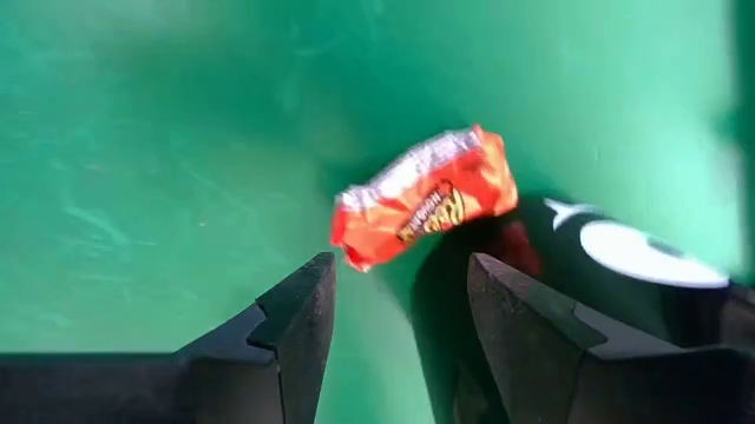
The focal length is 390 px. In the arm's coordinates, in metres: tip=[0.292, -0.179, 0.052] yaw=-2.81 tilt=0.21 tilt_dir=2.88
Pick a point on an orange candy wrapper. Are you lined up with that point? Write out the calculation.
Orange candy wrapper: at (446, 186)
Where the gripper would land: (389, 221)
Error right in the image ≈ 0.023 m
Error up in the image ≈ 0.008 m
Image right, in the arm's axes = (cos(yaw), sin(yaw)) = (cos(-2.81), sin(-2.81)) = (-0.946, -0.326)
Image up, in the arm's axes = (-sin(yaw), cos(yaw)) = (0.326, -0.946)
Move = error right · image right + error up · image up = 0.023 · (-0.946, -0.326) + 0.008 · (0.326, -0.946) = (-0.019, -0.015) m
New position = tip + move = (0.292, -0.179) + (-0.019, -0.015) = (0.273, -0.194) m
Distance to move = √((-0.019)² + (-0.015)²) = 0.024 m
Lined up (within 0.02 m)? 0.024 ≥ 0.02, so no
